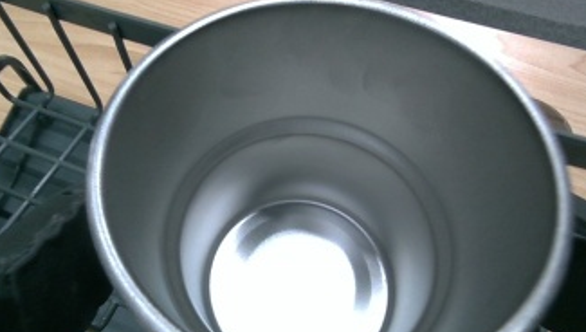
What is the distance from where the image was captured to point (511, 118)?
7.5cm

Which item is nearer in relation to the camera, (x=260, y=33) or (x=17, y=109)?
(x=260, y=33)

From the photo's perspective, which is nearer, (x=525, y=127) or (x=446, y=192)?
(x=525, y=127)

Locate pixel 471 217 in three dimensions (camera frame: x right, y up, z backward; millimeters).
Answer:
(38, -11, -85)

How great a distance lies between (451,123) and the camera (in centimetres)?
8.7

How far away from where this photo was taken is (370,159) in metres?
0.107

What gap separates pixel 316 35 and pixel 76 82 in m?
0.216

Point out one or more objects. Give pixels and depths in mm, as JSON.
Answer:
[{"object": "steel cup", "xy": [329, 193], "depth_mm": 108}]

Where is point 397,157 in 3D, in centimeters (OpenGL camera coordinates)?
(2.7, 0.2, -10.2)

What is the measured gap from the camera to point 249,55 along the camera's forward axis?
0.292 feet

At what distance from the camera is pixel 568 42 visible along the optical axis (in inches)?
51.53

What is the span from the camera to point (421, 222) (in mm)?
101

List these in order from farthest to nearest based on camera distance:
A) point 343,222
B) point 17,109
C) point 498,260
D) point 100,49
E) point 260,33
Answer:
point 100,49 > point 17,109 > point 343,222 > point 260,33 > point 498,260

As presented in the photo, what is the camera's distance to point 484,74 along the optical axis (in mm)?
78

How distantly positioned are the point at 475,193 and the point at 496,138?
1.3 centimetres

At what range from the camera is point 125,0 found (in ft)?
0.953

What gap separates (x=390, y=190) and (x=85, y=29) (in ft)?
0.862

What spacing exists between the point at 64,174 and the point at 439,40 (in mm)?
159
